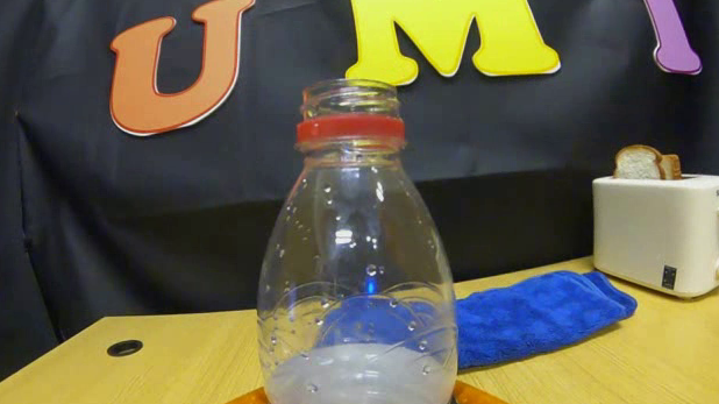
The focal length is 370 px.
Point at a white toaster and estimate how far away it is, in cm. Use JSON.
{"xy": [664, 218], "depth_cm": 33.0}
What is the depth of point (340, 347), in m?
0.09
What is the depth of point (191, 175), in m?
0.50
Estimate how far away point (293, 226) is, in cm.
9.6
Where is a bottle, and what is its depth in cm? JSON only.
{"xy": [354, 276], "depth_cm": 9.0}
